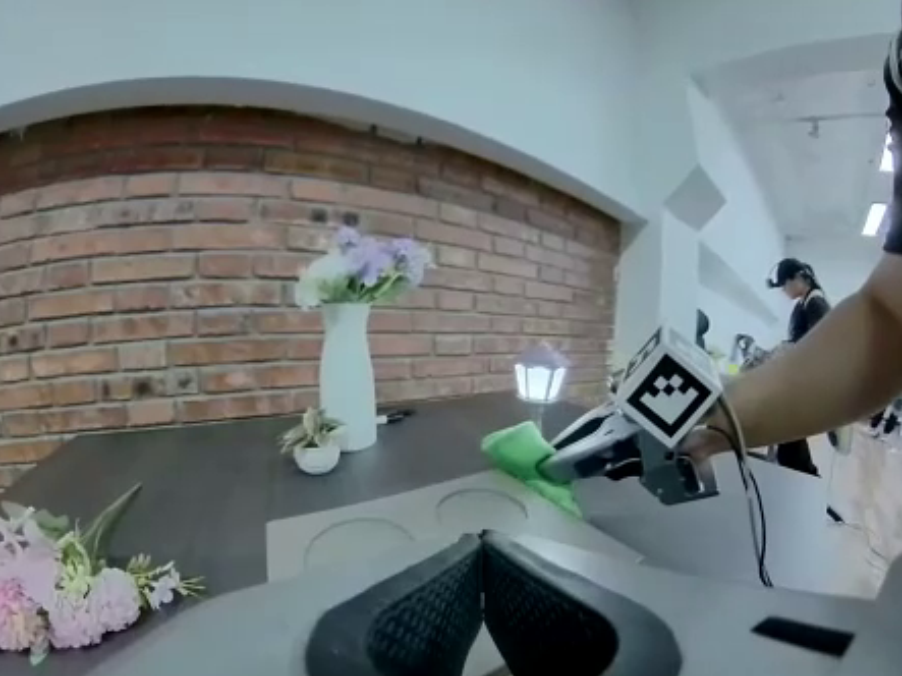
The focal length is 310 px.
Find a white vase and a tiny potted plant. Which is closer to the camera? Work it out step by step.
White vase: at (345, 357), depth: about 46.2 cm
Tiny potted plant: at (312, 444), depth: about 38.4 cm
Depths: 38.4 < 46.2
Answer: tiny potted plant
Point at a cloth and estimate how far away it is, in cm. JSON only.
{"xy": [522, 446], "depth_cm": 33.1}
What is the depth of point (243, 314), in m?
0.55
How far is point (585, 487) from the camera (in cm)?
39.2
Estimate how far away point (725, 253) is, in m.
1.54
